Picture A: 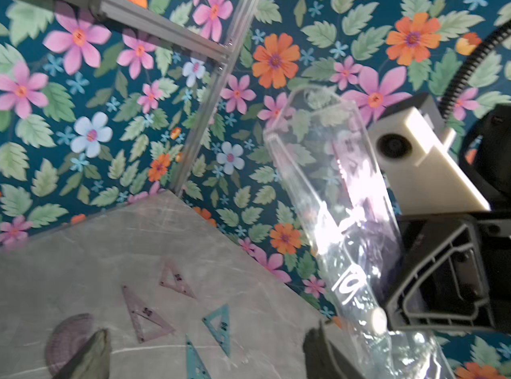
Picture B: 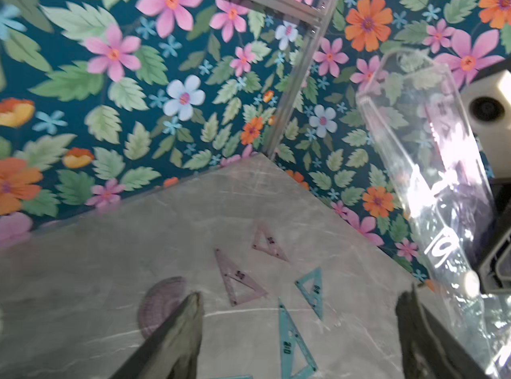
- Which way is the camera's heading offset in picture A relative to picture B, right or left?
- right
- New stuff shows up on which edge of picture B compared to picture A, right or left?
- left
